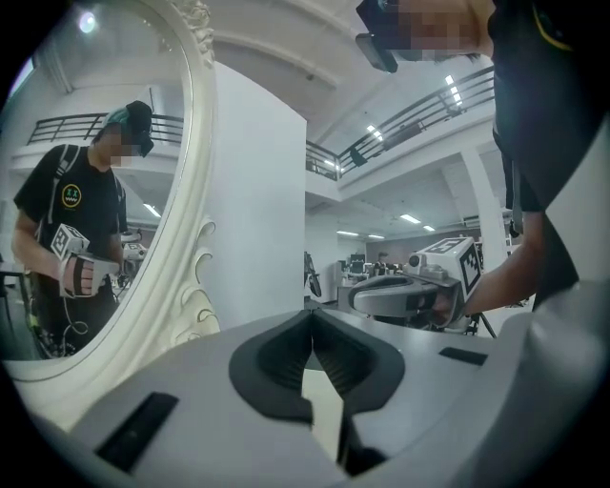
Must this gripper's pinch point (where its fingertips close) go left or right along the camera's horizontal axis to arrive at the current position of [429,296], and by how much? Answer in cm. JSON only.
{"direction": "right", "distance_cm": 13.1}

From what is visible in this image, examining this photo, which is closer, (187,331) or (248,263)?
(187,331)

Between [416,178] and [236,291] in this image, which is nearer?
[236,291]

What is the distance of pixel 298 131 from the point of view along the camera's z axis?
0.762 m

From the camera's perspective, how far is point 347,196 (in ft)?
9.739

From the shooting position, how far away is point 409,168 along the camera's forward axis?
1824 mm

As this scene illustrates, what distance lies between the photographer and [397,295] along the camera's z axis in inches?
5.22

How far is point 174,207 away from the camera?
0.186 metres

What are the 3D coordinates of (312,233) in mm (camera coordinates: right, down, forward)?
(137, -229, 3980)

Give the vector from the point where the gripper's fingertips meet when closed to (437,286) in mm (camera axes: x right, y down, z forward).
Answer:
(148, 0, 24)

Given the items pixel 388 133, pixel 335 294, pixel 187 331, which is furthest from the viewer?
pixel 335 294

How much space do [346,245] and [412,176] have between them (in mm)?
2737

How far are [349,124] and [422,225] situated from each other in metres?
3.461

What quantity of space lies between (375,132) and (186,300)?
3.672 meters

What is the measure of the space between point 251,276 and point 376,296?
0.454 meters

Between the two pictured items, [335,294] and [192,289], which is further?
[335,294]

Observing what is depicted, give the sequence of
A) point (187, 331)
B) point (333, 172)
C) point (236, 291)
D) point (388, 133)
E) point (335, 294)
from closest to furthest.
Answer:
point (187, 331) < point (236, 291) < point (388, 133) < point (333, 172) < point (335, 294)

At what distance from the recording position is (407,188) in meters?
2.475

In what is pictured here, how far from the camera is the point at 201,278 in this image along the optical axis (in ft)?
0.743

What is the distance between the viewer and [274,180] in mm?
599

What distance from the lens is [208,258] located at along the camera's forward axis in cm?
24.4

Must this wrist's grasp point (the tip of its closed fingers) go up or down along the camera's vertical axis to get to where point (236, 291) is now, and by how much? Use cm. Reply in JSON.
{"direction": "down", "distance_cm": 11.6}

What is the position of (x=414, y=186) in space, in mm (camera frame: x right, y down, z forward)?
(2119, -1111, 2366)

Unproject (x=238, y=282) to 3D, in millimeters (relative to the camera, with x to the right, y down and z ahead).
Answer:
(-237, 140, 461)

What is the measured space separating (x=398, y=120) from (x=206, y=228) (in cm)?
357.6

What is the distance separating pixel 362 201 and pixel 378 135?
1.524m

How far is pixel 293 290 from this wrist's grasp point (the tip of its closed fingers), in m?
0.537
